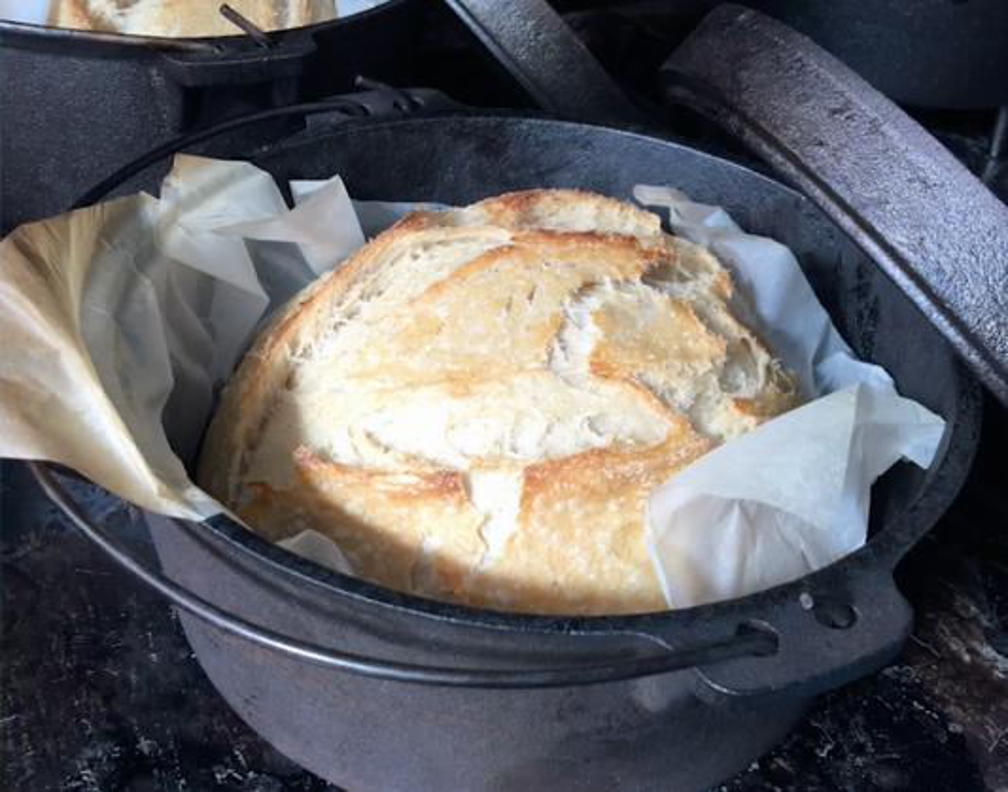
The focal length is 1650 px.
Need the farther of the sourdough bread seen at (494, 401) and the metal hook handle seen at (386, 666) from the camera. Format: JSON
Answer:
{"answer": "sourdough bread"}
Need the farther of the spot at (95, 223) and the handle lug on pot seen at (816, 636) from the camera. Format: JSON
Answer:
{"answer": "spot at (95, 223)"}
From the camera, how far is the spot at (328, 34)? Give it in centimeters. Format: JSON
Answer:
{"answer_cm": 72.0}
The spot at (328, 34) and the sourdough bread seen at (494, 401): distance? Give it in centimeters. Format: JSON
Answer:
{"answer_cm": 23.3}
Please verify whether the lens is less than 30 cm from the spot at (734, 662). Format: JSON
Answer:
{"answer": false}
